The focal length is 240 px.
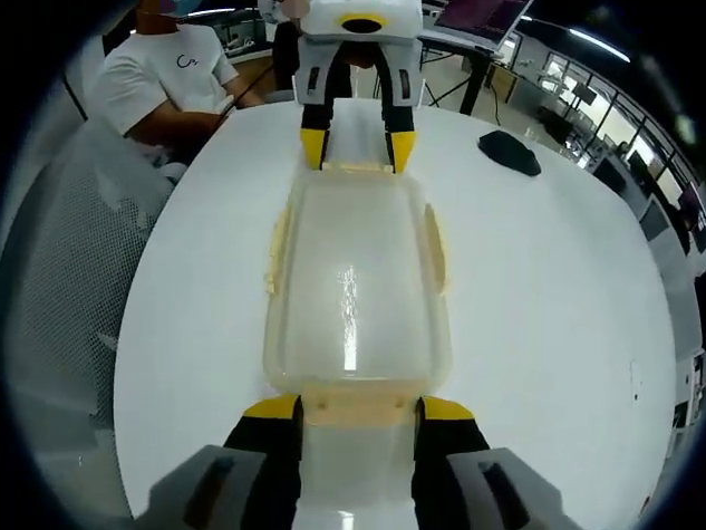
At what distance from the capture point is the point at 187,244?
0.560ft

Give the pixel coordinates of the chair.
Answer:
(64,276)

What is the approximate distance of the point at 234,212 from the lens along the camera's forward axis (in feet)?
0.617

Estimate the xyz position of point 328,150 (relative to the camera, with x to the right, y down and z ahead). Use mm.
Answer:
(-27, -127, 236)

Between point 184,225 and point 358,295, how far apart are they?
0.178m

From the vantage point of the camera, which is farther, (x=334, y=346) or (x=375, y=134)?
(x=375, y=134)

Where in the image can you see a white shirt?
(175, 82)

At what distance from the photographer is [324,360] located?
0.128 meters

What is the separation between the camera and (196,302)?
0.145m

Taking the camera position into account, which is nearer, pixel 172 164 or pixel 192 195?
pixel 192 195

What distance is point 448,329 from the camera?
0.470 feet

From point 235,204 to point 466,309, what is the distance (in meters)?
0.212

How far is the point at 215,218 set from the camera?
18.5 cm

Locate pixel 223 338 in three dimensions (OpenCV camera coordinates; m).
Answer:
(-0.087, 0.048, 0.134)

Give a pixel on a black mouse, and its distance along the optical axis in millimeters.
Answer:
(506, 155), 246 millimeters

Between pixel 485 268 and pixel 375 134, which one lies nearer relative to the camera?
pixel 485 268

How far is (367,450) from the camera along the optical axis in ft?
0.343

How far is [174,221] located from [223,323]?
133mm

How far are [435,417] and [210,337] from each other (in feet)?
0.473

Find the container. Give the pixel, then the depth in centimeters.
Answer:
[354, 276], 15.7 centimeters

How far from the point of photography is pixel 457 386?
124mm
